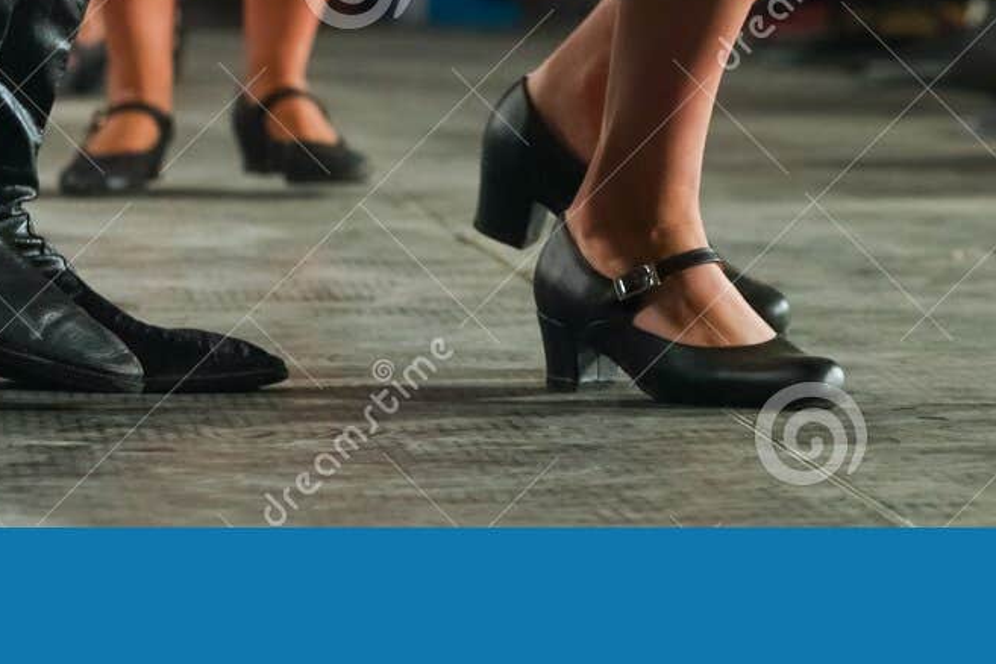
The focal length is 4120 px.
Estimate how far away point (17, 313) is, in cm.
264.4
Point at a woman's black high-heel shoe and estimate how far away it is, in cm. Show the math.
Position in the image: (555, 187)
Endpoints: (484, 147), (786, 323)
Size in the image = √((786 − 484)² + (323 − 147)²) = 350 px
True size ≈ 24.6 cm
Distance from the camera = focal length × true size ÷ size in the image = 4120 × 24.6 ÷ 350 = 289.6 cm
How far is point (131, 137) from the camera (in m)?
3.866
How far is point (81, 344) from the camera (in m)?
2.659
